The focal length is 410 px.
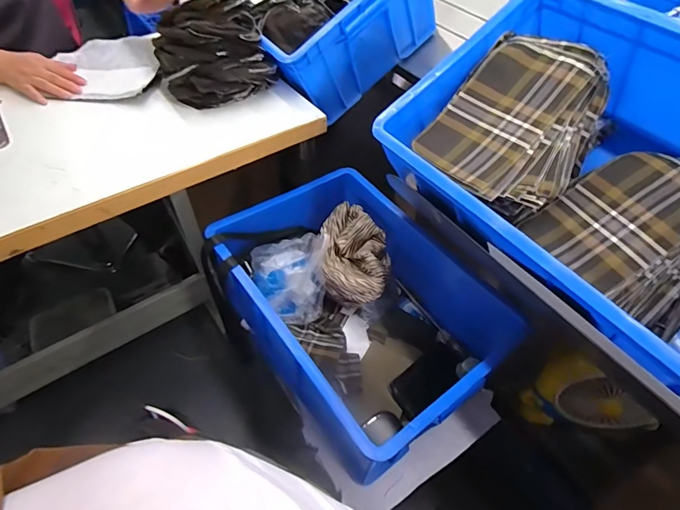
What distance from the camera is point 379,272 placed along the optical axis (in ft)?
2.554

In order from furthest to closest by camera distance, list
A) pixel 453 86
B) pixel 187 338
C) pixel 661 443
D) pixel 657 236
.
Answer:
pixel 187 338
pixel 661 443
pixel 453 86
pixel 657 236

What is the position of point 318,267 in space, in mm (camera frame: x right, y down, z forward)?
(-41, 25, 796)

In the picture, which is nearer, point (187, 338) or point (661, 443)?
point (661, 443)

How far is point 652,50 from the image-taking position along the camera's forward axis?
1.810 ft

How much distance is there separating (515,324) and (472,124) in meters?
0.357

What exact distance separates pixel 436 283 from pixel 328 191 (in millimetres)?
309

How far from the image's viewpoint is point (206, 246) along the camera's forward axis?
761mm

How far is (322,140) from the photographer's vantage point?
139.2cm

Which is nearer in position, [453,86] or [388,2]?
[453,86]

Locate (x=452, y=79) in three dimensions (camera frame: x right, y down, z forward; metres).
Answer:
(0.176, -0.274, 0.637)

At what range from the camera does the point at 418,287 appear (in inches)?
34.11

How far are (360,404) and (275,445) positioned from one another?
22.58 inches

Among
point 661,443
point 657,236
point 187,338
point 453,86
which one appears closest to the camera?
point 657,236

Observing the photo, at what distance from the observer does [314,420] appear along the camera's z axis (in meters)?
0.721

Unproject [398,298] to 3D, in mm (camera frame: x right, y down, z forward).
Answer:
(128, 95, 893)

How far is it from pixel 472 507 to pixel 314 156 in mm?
1115

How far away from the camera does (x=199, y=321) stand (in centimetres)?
119.9

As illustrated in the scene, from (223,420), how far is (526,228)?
104.3 centimetres

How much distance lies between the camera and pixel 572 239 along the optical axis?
560 millimetres

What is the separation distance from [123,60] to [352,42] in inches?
19.35

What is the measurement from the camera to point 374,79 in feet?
2.999

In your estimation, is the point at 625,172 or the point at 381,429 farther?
the point at 381,429
